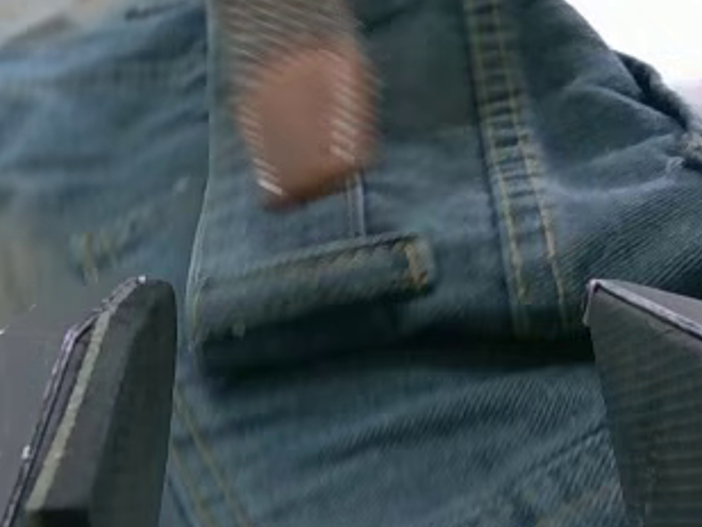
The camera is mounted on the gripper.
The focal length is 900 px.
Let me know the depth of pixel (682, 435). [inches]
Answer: 3.1in
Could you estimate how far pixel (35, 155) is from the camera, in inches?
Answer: 11.8in
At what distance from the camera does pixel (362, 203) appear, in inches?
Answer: 8.5in
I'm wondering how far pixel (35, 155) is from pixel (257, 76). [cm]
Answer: 10.8cm
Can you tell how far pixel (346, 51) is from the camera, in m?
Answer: 0.229m
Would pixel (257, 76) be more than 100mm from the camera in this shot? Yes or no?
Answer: yes
